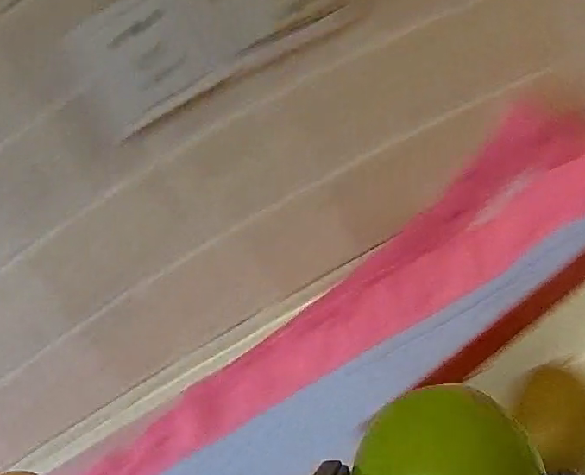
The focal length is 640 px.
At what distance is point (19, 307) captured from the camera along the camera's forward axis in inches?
18.96

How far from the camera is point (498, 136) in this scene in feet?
1.58

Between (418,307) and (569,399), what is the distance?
0.608 ft

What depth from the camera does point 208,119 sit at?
0.45 metres

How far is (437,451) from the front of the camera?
0.384 feet

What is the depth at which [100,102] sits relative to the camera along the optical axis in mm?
428

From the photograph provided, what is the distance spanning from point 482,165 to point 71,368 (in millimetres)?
373

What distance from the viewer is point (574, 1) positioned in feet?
1.31

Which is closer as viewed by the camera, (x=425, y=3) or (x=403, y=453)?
(x=403, y=453)

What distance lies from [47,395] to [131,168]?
0.701ft

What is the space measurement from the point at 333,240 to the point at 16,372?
0.29m

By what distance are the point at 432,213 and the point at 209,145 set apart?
18.1 cm

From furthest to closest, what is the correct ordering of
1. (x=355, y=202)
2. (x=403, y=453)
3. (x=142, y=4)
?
1. (x=355, y=202)
2. (x=142, y=4)
3. (x=403, y=453)

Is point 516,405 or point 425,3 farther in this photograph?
point 425,3

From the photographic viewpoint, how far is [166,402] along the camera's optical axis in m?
0.53

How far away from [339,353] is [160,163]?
19.1 cm

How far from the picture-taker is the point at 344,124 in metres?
0.47

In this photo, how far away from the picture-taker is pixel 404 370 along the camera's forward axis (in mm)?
430

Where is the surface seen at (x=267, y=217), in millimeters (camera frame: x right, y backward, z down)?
(-19, -490, -15)

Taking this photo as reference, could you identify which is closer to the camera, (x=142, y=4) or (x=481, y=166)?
(x=142, y=4)

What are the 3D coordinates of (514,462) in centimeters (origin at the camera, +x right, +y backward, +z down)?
(4.3, -11.6, 4.4)

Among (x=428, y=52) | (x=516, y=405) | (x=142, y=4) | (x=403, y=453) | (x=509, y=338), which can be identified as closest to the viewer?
(x=403, y=453)

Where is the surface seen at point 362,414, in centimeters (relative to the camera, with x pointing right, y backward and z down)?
(4.5, -41.9, 11.8)
